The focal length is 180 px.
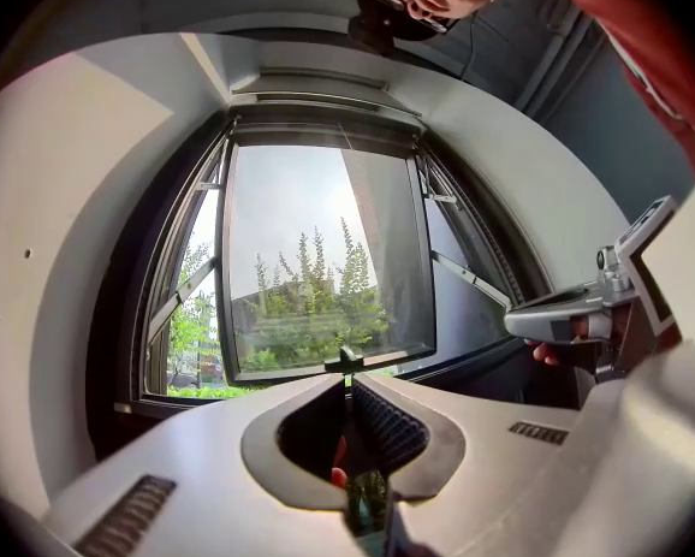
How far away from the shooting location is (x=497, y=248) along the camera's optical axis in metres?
0.345

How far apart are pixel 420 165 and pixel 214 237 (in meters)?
0.735

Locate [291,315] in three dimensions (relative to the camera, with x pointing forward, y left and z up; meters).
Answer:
(0.508, 0.162, -0.108)

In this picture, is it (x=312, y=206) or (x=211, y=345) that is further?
(x=312, y=206)

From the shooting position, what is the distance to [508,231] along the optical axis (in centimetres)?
34.6

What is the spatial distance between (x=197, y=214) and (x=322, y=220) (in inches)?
13.52

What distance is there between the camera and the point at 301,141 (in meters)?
0.536

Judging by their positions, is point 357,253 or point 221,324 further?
point 357,253

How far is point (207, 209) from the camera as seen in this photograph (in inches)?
15.49

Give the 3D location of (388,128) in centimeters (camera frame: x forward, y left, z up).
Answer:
(54.6, -14.7, 54.9)

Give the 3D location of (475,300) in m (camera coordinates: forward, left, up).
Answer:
(0.465, -0.377, -0.062)

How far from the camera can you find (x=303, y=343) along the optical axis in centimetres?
51.1

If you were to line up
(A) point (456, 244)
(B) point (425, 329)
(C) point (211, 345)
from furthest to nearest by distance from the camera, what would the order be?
(B) point (425, 329), (A) point (456, 244), (C) point (211, 345)

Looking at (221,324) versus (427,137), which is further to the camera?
(427,137)

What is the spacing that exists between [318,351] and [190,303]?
394 millimetres

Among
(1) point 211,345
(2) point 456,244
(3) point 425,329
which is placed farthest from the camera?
(3) point 425,329

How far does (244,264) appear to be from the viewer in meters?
0.480

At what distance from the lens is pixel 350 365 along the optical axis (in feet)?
1.655

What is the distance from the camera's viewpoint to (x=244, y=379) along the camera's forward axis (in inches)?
17.01

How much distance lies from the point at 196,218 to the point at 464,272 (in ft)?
2.331

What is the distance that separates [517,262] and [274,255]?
62.7 centimetres

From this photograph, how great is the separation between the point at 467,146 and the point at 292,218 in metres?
0.603

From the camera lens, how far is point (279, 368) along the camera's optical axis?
19.13 inches
